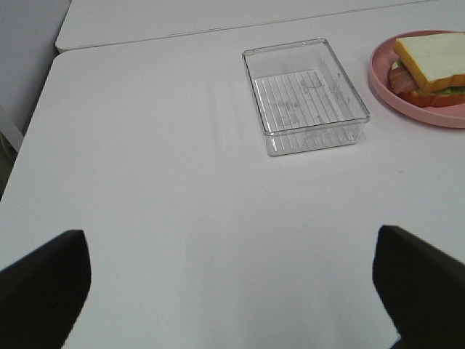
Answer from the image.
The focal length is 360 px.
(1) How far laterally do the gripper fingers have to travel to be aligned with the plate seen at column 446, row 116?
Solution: Right by 281 mm.
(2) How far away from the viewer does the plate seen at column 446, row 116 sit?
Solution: 464 mm.
